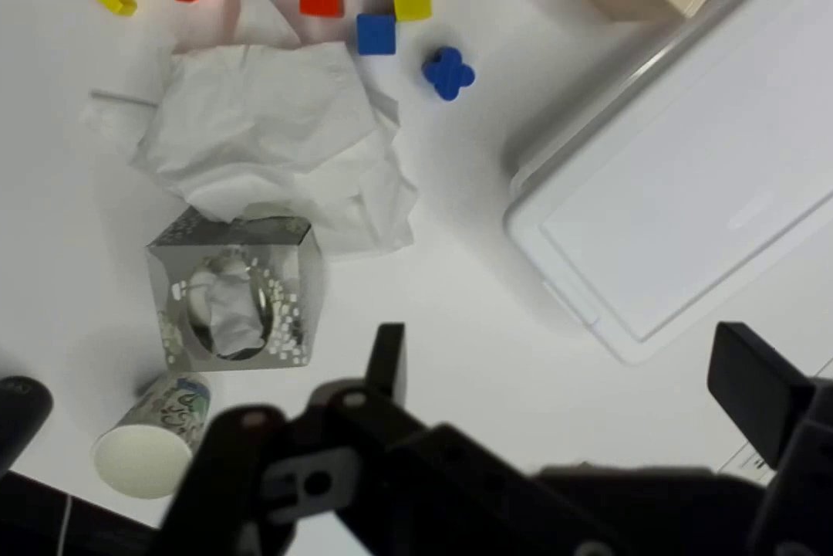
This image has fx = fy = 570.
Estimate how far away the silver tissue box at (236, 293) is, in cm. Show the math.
Physical span: about 12.4 cm
Endpoints: (234, 220), (240, 370)
Apparent span = sqrt((240 - 234)^2 + (370 - 220)^2) = 150 px
Distance from the camera = focal length * physical span / apparent span = 570 * 12.4 / 150 = 47.1 cm
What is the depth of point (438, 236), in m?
0.584
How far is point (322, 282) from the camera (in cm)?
56.4
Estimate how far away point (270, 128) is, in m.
0.458
